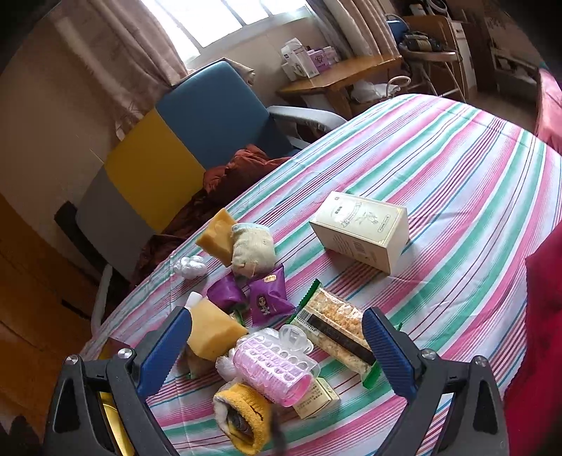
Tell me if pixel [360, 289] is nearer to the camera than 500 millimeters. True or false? true
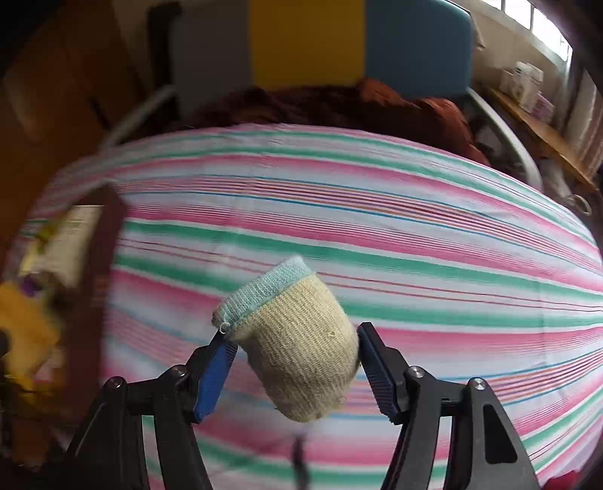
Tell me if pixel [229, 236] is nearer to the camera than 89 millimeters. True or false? false
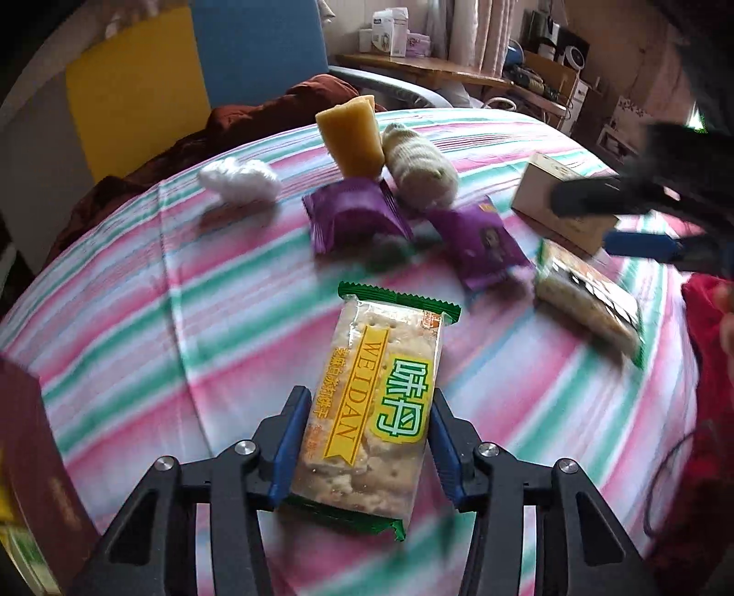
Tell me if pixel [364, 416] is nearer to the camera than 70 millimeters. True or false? false
